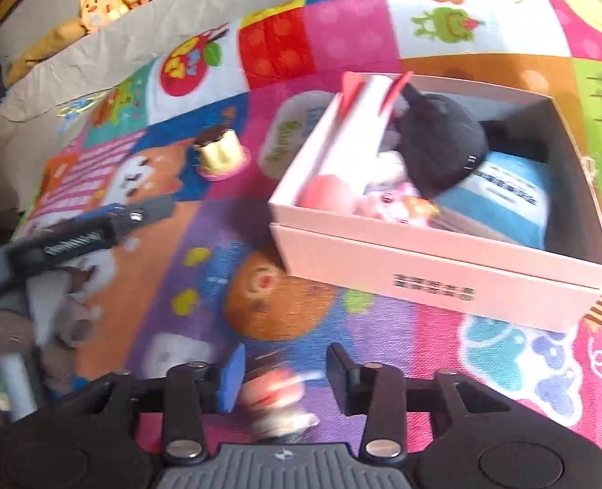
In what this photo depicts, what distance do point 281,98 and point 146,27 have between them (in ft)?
3.377

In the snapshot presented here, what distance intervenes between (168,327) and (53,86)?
1819mm

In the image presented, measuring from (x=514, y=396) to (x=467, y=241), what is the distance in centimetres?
9.8

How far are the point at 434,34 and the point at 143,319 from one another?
399 mm

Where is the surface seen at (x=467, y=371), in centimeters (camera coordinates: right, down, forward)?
(10.0, 7.3, 17.2)

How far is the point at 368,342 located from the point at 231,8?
42.85 inches

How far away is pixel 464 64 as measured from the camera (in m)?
0.294

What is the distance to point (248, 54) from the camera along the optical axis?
0.393m

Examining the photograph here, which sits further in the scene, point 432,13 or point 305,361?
point 432,13

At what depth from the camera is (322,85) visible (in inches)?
14.69

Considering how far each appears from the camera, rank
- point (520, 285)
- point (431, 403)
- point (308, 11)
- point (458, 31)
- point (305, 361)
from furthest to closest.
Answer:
point (308, 11) > point (458, 31) > point (305, 361) > point (520, 285) > point (431, 403)

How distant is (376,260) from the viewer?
0.190m

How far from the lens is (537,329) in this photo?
176 mm

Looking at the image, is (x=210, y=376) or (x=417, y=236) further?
(x=417, y=236)

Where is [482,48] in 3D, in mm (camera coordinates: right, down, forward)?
(195, -212, 279)

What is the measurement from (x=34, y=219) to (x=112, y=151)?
0.177 metres

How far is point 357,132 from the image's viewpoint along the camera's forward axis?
0.238 meters

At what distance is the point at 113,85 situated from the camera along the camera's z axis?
46.92 inches

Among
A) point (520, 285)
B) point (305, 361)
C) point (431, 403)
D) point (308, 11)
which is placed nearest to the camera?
point (431, 403)

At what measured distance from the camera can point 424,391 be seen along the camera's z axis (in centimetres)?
8.4

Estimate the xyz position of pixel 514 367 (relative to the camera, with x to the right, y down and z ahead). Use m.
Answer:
(0.131, 0.071, 0.166)

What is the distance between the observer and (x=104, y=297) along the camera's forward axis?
268mm

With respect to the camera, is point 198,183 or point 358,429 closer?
point 358,429
